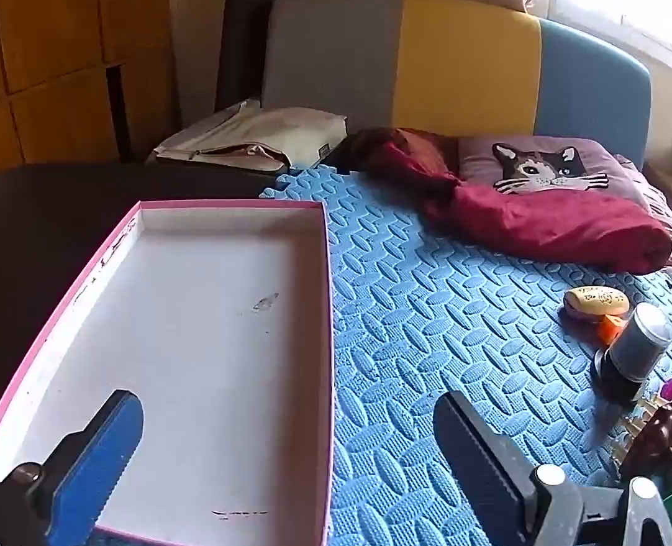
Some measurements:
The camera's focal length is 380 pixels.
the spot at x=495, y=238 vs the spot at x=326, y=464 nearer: spot at x=326, y=464
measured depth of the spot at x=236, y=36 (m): 0.994
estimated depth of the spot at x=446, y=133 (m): 0.917
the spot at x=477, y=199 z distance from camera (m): 0.365
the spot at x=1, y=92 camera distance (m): 0.588
